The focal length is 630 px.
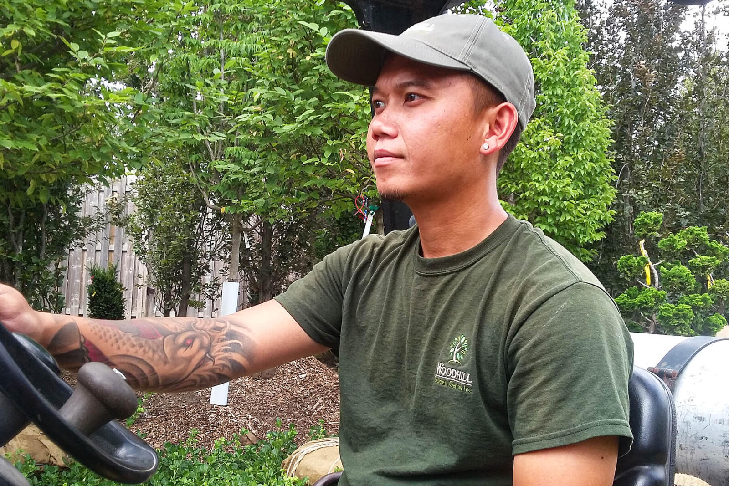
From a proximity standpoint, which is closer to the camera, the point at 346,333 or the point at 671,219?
the point at 346,333

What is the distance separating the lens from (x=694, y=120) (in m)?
11.2

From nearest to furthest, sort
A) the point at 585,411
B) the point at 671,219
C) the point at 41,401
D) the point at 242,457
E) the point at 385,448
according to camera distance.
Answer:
the point at 41,401, the point at 585,411, the point at 385,448, the point at 242,457, the point at 671,219

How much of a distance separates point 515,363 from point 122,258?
29.3ft

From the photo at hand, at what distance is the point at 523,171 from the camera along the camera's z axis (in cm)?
714

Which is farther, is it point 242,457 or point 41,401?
point 242,457

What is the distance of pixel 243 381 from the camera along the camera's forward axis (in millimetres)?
6078

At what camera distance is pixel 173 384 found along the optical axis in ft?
5.45

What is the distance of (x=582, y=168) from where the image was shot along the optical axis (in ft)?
24.2

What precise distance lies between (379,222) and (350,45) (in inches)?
171

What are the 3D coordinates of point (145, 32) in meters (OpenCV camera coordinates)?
(-1.43, -1.37, 4.12)

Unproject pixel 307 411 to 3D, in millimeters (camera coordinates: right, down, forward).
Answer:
(-516, 1518, 5703)

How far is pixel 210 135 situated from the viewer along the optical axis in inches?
201

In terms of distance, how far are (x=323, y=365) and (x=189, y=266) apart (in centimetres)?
230

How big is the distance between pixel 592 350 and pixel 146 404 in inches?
199

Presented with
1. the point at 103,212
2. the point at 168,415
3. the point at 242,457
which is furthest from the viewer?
the point at 103,212

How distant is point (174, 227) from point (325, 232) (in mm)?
1820

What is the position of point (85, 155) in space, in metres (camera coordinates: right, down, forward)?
(-1.61, -0.50, 3.64)

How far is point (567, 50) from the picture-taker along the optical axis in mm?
7414

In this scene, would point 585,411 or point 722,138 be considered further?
point 722,138

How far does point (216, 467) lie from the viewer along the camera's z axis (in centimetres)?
405

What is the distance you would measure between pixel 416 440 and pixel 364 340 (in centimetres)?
31

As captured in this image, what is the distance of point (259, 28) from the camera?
5848 millimetres
